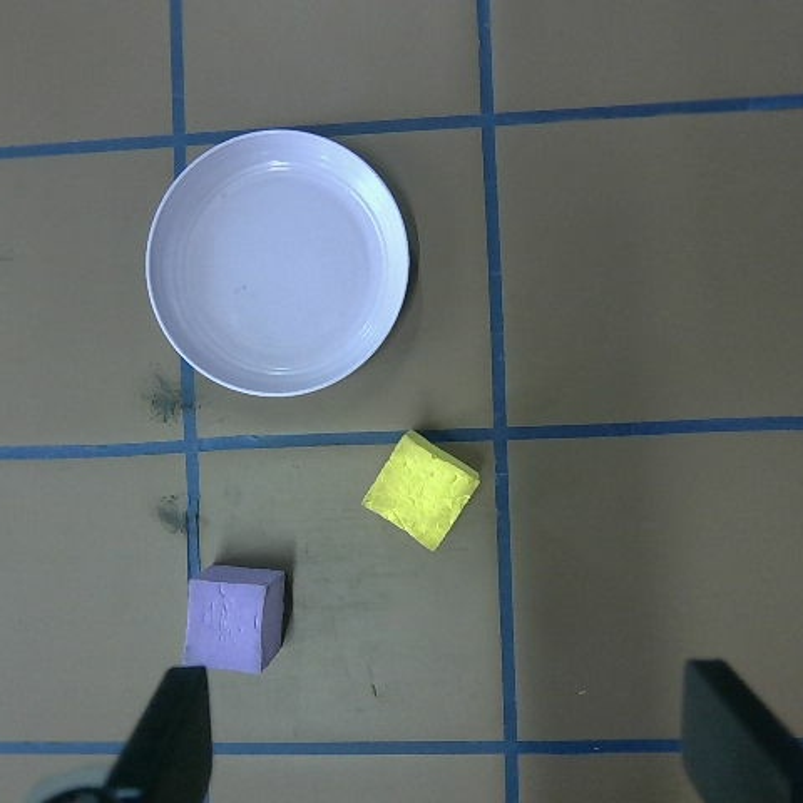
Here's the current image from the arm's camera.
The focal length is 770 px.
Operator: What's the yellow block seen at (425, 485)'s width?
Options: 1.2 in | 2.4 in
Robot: 2.4 in
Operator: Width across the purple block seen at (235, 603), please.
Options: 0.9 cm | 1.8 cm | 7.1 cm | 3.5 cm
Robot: 7.1 cm
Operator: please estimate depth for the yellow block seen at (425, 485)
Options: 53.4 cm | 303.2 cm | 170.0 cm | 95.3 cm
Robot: 53.4 cm
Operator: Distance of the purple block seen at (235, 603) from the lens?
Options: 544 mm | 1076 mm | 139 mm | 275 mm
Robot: 544 mm
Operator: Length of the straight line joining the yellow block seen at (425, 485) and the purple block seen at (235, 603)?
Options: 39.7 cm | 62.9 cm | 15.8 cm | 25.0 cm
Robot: 15.8 cm
